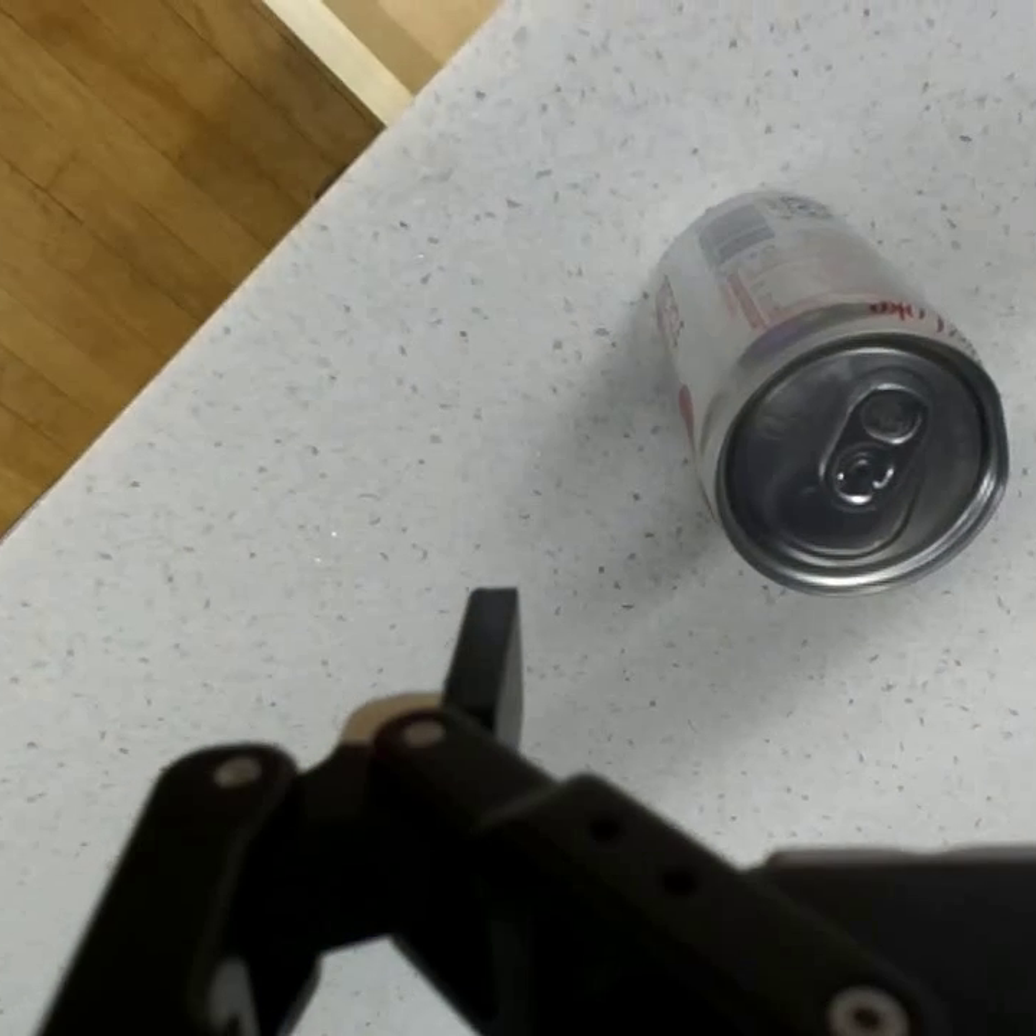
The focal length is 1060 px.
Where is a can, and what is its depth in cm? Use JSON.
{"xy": [842, 412], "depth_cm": 18.7}
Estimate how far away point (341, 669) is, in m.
0.333
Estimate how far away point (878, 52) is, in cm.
25.6
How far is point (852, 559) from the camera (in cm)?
20.0
